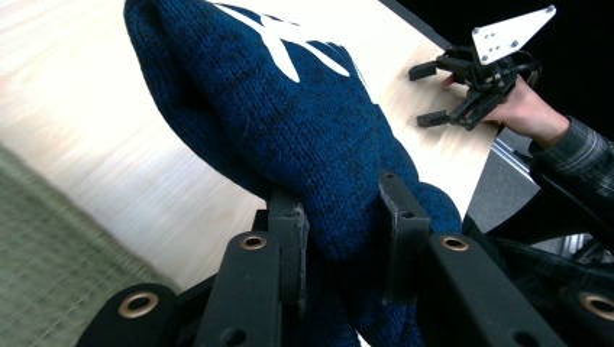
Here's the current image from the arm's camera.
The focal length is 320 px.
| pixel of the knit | (304, 123) |
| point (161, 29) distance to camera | 8.4 cm |
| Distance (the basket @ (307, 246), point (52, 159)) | No basket in view |
